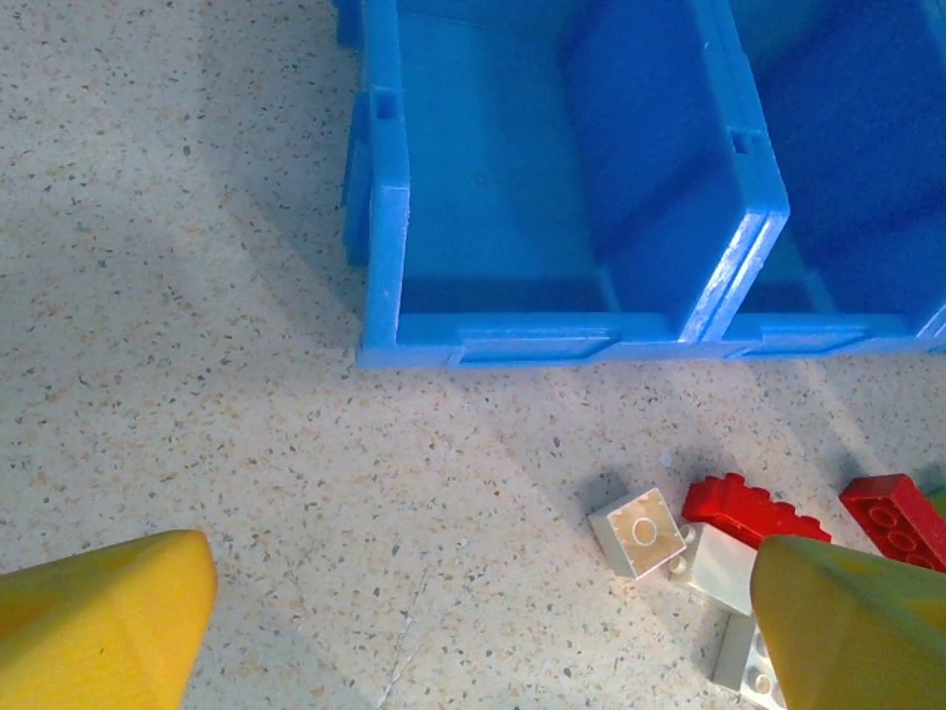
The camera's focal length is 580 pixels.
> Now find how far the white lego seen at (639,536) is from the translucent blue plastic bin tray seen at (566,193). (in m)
approximately 0.192 meters
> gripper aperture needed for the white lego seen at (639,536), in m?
approximately 0.035 meters
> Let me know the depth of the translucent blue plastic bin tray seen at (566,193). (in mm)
approximately 335 millimeters
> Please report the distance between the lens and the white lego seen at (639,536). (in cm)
approximately 26.8 centimeters
